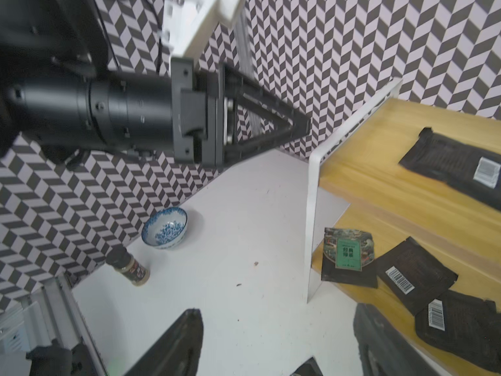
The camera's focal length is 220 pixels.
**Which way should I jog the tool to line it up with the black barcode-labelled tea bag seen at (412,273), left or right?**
right

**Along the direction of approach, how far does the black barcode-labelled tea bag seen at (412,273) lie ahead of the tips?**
approx. 161 millimeters

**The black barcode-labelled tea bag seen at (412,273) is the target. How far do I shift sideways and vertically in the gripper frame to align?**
right: 201 millimeters, down: 143 millimeters

